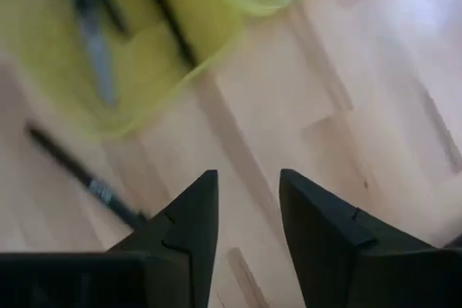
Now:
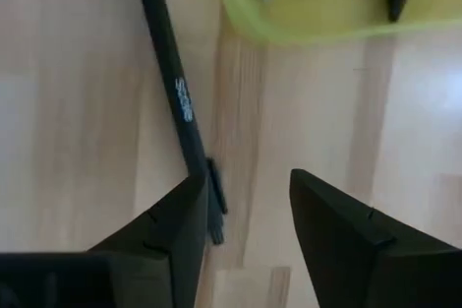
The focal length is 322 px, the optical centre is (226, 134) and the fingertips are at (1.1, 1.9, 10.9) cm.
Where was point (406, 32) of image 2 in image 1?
[211, 66]
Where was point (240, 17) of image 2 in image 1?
[108, 126]
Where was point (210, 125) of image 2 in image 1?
[129, 196]
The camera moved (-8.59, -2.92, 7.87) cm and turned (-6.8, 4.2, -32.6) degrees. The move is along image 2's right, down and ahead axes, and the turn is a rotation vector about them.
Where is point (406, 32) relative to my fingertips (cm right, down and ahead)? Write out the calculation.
Same point in image 1: (211, 66)
Lens distortion: small
Without the rotation = (211, 66) rotated by (6.8, -4.2, 32.6) degrees = (239, 23)
Parallax in x = 239 - 406 = -167 px
Pixels from centre = 239 - 226 = 13 px
Depth = (focal length · move right - pixels from centre · move ahead) / parallax = (322 · (-8.59) - 13 · 7.87) / (-167) = (-2765.98 - 102.31) / (-167) = -2868.29 / (-167) = 17.2 cm
Right of the camera = (x - centre x) · depth / focal length = (406 - 226) · 17.2 / 322 = 9.6 cm
Down from the camera = (y - centre y) · depth / focal length = (32 - 134) · 17.2 / 322 = -5.4 cm
From the fingertips = (right, down, depth) - fingertips = (9.6, -5.4, 17.2) - (1.1, 1.9, 10.9) = (8.5, -7.3, 6.3) cm
Would closing now pinch that exact spot? no
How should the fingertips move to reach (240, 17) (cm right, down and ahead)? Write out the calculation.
Same point in image 1: (108, 126)
Lens distortion: small
Without the rotation = (108, 126) rotated by (6.8, -4.2, 32.6) degrees = (114, 16)
Parallax in x = 114 - 240 = -126 px
Pixels from centre = 114 - 226 = -112 px
Depth = (focal length · move right - pixels from centre · move ahead) / parallax = (322 · (-8.59) - (-112) · 7.87) / (-126) = (-2765.98 - (-881.44)) / (-126) = -1884.54 / (-126) = 15.0 cm
Right of the camera = (x - centre x) · depth / focal length = (240 - 226) · 15.0 / 322 = 0.7 cm
Down from the camera = (y - centre y) · depth / focal length = (17 - 134) · 15.0 / 322 = -5.5 cm
From the fingertips = (right, down, depth) - fingertips = (0.7, -5.5, 15.0) - (1.1, 1.9, 10.9) = (-0.4, -7.4, 4.1) cm
Would closing now pinch that exact spot? no
